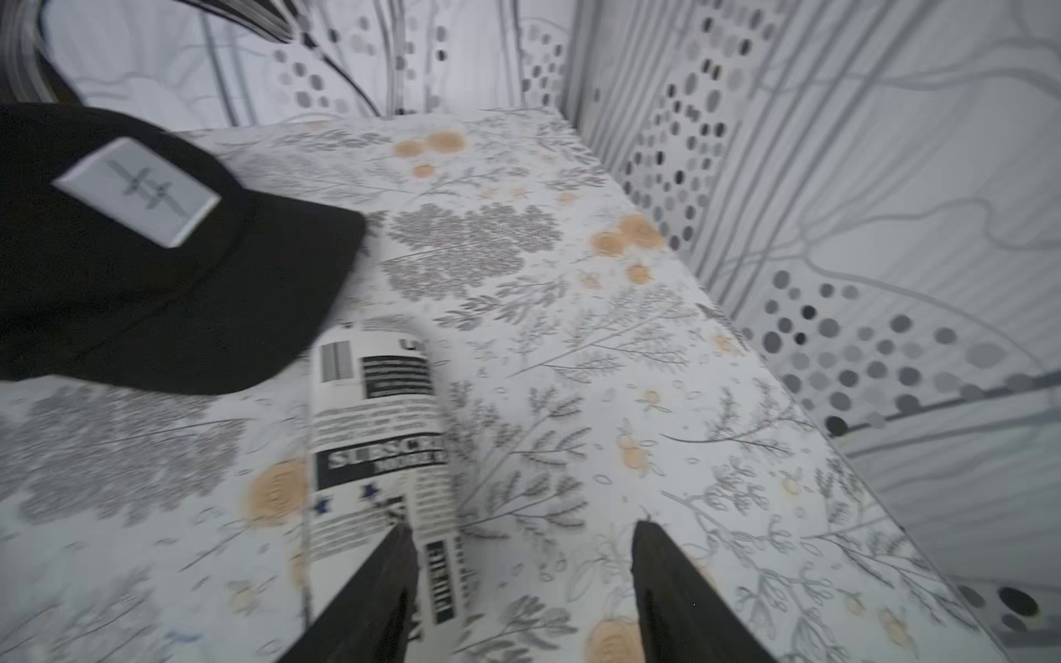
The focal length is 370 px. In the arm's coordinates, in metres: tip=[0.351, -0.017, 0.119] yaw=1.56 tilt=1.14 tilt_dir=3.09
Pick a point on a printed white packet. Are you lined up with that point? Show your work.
Printed white packet: at (379, 437)
Spot straight below the gripper: (508, 592)
Error right in the picture ≈ -0.064 m
Error up in the picture ≈ 0.051 m
Picture right, in the arm's axes = (cos(yaw), sin(yaw)) = (cos(1.56), sin(1.56)) = (0.011, 1.000)
Picture up, in the arm's axes = (-sin(yaw), cos(yaw)) = (-1.000, 0.011)
Move = error right × picture right + error up × picture up = -0.064 × (0.011, 1.000) + 0.051 × (-1.000, 0.011) = (-0.052, -0.063) m
Target = tip + move = (0.351, -0.017) + (-0.052, -0.063) = (0.299, -0.080) m
Length of the move = √((-0.052)² + (-0.063)²) = 0.082 m
Lined up (within 0.02 m)? 0.082 ≥ 0.02, so no
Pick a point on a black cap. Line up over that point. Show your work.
Black cap: at (144, 258)
Spot straight below the gripper: (508, 592)
Error right in the picture ≈ -0.202 m
Error up in the picture ≈ 0.131 m
Picture right, in the arm's axes = (cos(yaw), sin(yaw)) = (cos(1.56), sin(1.56)) = (0.011, 1.000)
Picture up, in the arm's axes = (-sin(yaw), cos(yaw)) = (-1.000, 0.011)
Move = error right × picture right + error up × picture up = -0.202 × (0.011, 1.000) + 0.131 × (-1.000, 0.011) = (-0.133, -0.201) m
Target = tip + move = (0.351, -0.017) + (-0.133, -0.201) = (0.218, -0.218) m
Length of the move = √((-0.133)² + (-0.201)²) = 0.241 m
Lined up already (within 0.02 m)? 0.241 ≥ 0.02, so no
